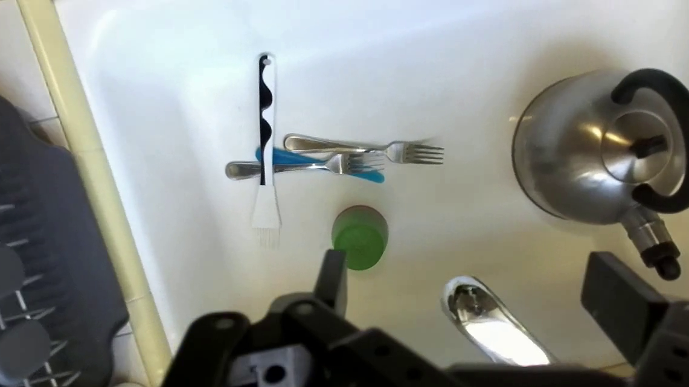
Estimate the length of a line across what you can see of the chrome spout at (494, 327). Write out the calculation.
True size ≈ 2.6 cm
Opposite edges: (476, 345), (510, 313)
Apparent size = √((510 − 476)² + (345 − 313)²) = 47 px
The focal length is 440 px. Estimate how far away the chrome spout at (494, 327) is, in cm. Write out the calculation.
Depth = focal length × true size ÷ apparent size = 440 × 2.6 ÷ 47 = 24.3 cm
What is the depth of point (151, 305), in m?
0.461
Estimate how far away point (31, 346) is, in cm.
33.3
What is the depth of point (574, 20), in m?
0.567
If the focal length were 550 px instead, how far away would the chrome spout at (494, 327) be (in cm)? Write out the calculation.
Depth = focal length × true size ÷ apparent size = 550 × 2.6 ÷ 47 = 30.4 cm
